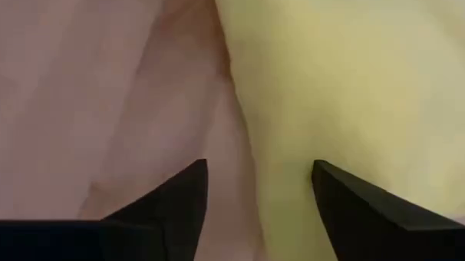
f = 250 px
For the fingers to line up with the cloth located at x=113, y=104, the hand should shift 8.0 cm to the left.
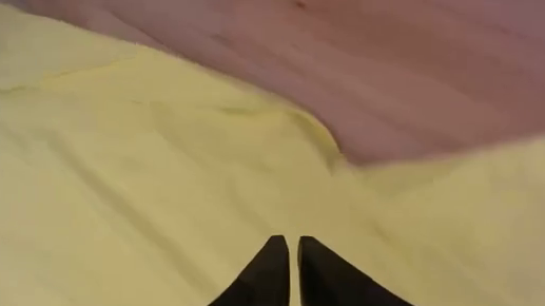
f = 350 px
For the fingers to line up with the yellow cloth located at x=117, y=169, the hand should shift 12.0 cm to the left.
